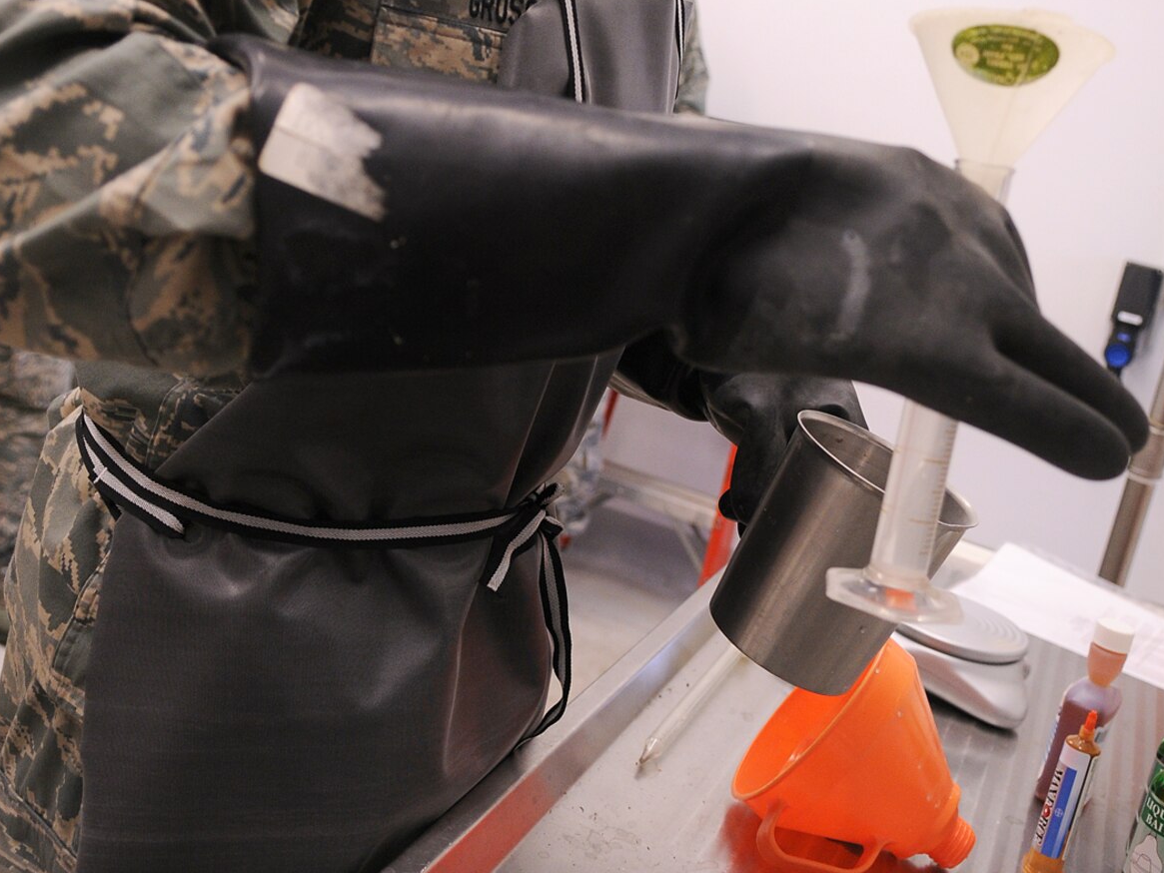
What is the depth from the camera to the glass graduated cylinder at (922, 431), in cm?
69.7
